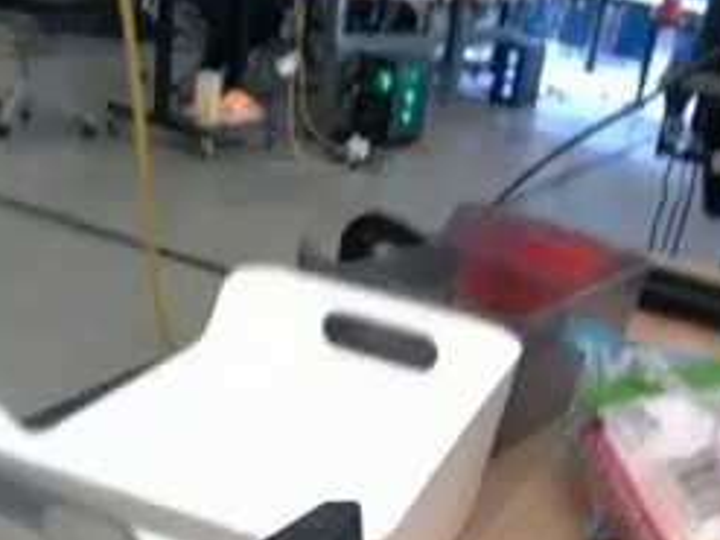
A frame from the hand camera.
Looking at this photo, what's the depth of the spot at (354, 179)?
about 4.52 meters
Judging from the image, how far is the spot at (275, 185) from the spot at (354, 179)?
about 0.45 meters
In terms of distance to the camera, which is greater: the spot at (275, 185) or the spot at (456, 486)?
the spot at (275, 185)
